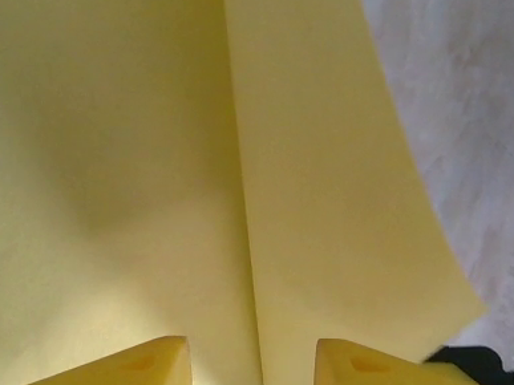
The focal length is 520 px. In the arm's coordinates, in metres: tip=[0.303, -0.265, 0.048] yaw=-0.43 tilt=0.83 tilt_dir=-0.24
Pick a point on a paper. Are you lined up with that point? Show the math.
Paper: at (88, 28)
Where the gripper would land if lowered straight down: (144, 295)
Gap right in the image: about -0.008 m
Gap up in the image: about 0.057 m
Image right, in the arm's axes = (cos(yaw), sin(yaw)) = (cos(-0.43), sin(-0.43)) = (0.909, -0.417)
Image up, in the arm's axes = (-sin(yaw), cos(yaw)) = (0.417, 0.909)
Move = gap right * image right + gap up * image up = -0.008 * (0.909, -0.417) + 0.057 * (0.417, 0.909) = (0.016, 0.055) m
Target = tip + move = (0.303, -0.265) + (0.016, 0.055) = (0.319, -0.210) m
Length of the move = sqrt(0.016^2 + 0.055^2) = 0.057 m
Lined up (within 0.02 m)? 0.057 >= 0.02, so no
